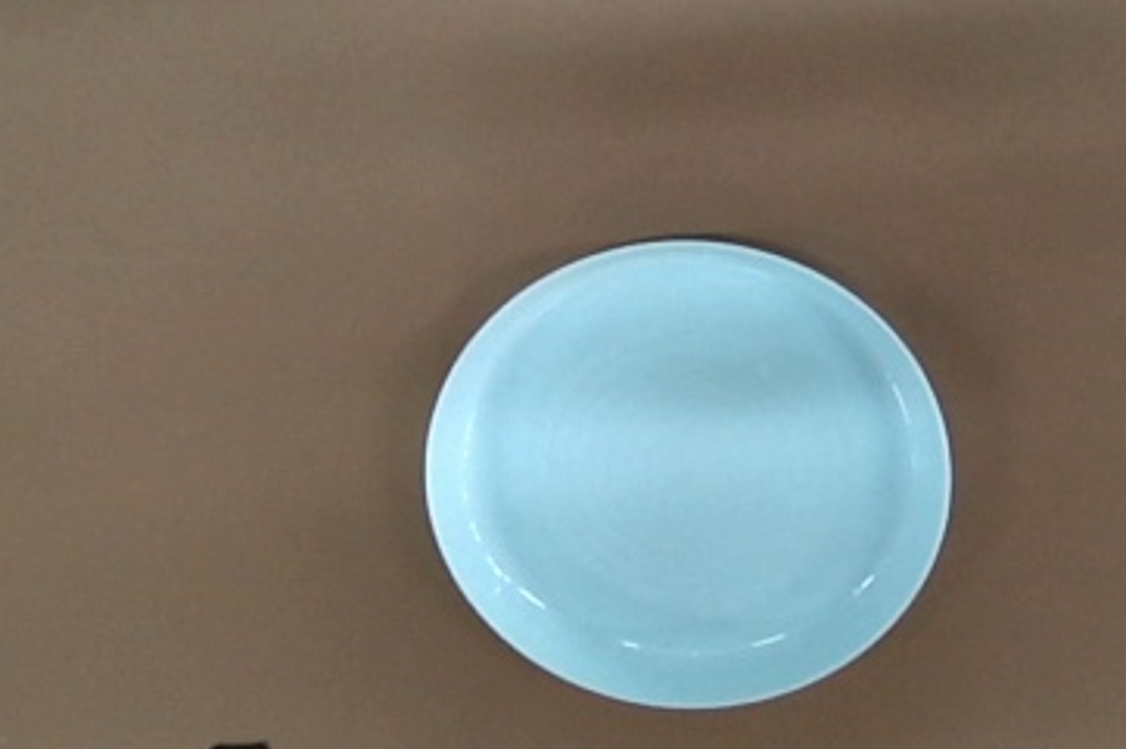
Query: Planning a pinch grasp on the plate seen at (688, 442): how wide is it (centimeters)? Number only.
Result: 19
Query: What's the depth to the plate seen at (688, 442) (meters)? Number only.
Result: 0.44
